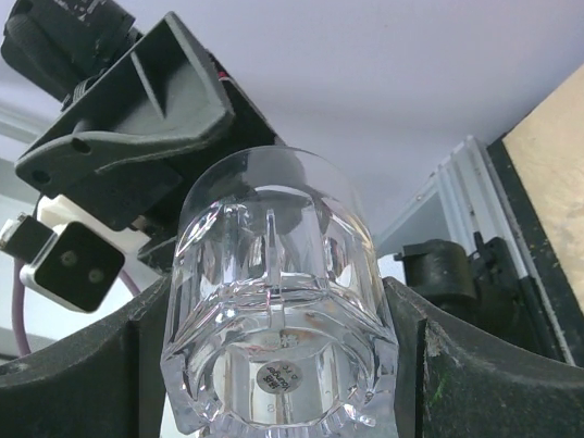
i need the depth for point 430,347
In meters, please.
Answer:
Approx. 0.09 m
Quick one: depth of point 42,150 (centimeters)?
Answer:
Approx. 18 cm
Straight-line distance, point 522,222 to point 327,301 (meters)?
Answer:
Approx. 0.52 m
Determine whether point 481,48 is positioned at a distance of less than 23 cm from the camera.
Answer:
No
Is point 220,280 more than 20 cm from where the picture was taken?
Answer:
No
